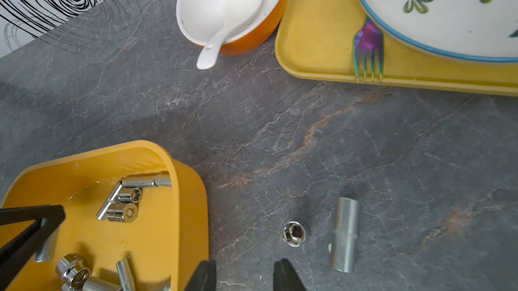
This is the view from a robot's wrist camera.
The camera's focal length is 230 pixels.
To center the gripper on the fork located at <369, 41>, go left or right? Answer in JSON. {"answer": "right"}
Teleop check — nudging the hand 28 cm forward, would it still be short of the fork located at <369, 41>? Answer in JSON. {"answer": false}
